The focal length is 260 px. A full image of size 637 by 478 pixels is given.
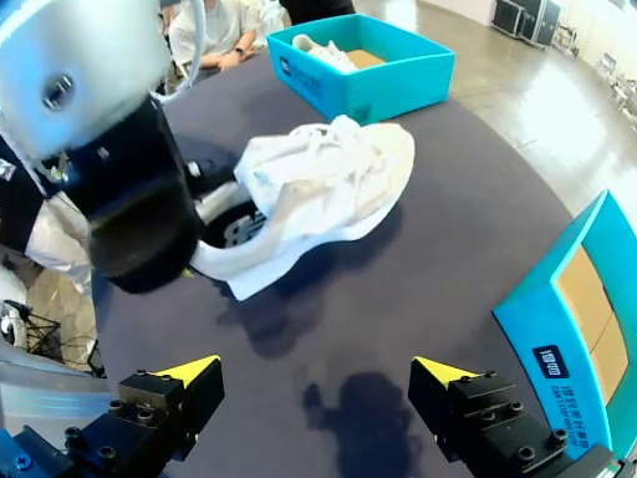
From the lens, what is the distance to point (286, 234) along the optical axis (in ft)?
0.764

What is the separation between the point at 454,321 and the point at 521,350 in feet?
0.390

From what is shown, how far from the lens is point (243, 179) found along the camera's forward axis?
241 mm

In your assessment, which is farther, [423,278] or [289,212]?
[423,278]

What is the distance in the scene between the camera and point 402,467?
233 millimetres

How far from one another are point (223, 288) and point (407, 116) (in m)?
0.502

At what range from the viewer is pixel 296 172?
0.226 metres

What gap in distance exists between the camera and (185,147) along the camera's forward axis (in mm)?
557

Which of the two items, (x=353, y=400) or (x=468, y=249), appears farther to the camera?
(x=468, y=249)

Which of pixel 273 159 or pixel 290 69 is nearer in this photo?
pixel 273 159

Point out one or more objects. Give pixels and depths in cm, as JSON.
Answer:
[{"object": "white shoe", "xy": [331, 183], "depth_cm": 23.5}]

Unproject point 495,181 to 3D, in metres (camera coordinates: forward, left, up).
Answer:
(0.413, -0.339, 0.121)

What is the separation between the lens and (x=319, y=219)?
24.3 cm

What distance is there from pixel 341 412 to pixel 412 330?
0.475 ft

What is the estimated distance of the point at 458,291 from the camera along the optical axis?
335mm

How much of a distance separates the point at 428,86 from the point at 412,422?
24.40 inches

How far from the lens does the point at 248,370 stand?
0.320 metres

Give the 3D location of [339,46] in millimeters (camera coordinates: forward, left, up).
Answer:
(651, -63, 601)
